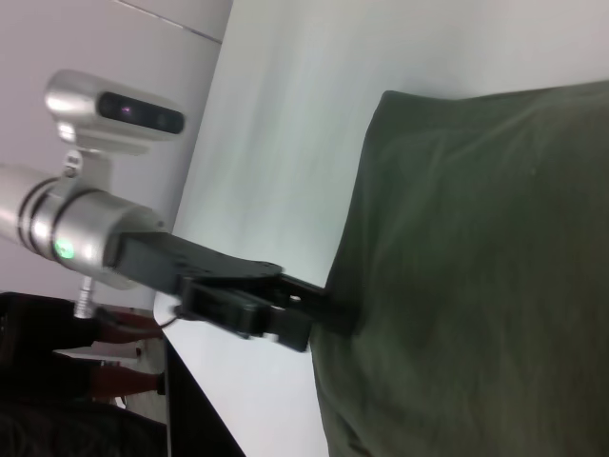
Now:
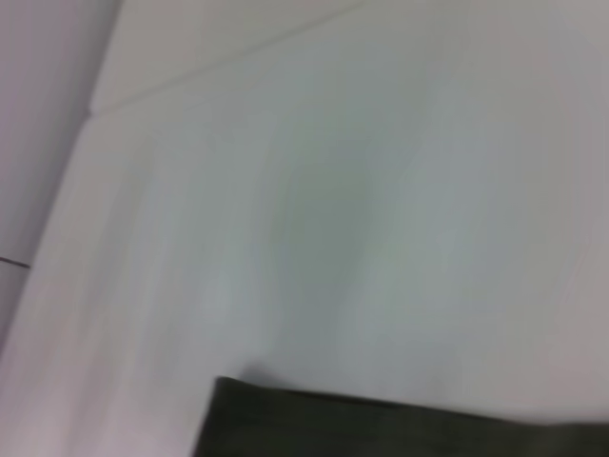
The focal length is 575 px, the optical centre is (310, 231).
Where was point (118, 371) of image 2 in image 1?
[301, 108]
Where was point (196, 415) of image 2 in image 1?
[369, 128]
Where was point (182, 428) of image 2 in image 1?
[356, 141]
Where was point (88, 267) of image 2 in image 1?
[273, 26]
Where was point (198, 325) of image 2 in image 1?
[372, 54]
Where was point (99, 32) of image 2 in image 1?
out of view
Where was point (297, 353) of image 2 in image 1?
[467, 57]
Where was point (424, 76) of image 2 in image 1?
out of view
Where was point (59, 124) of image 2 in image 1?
out of view
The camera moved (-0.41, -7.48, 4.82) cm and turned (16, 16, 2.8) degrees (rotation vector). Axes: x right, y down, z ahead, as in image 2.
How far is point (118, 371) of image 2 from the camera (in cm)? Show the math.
In image 1: (301, 108)
Lens distortion: small
Without the rotation = (301, 108) rotated by (-16, -16, -2.8) degrees = (134, 274)
Shift in y = 274 - 371 = -97 px
Pixels from centre = 274 - 231 = 43 px
Depth = (focal length * move down - pixels from centre * move ahead) / shift = (575 * (-7.48) - 43 * 4.82) / (-97) = (-4301 - 207.26) / (-97) = -4508.26 / (-97) = 46.5 cm
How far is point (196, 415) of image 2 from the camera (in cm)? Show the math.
In image 1: (369, 128)
Lens distortion: small
Without the rotation = (369, 128) rotated by (-16, -16, -2.8) degrees = (205, 292)
Shift in y = 292 - 415 = -123 px
Pixels from centre = 292 - 231 = 61 px
Depth = (focal length * move down - pixels from centre * move ahead) / shift = (575 * (-7.48) - 61 * 4.82) / (-123) = (-4301 - 294.02) / (-123) = -4595.02 / (-123) = 37.4 cm
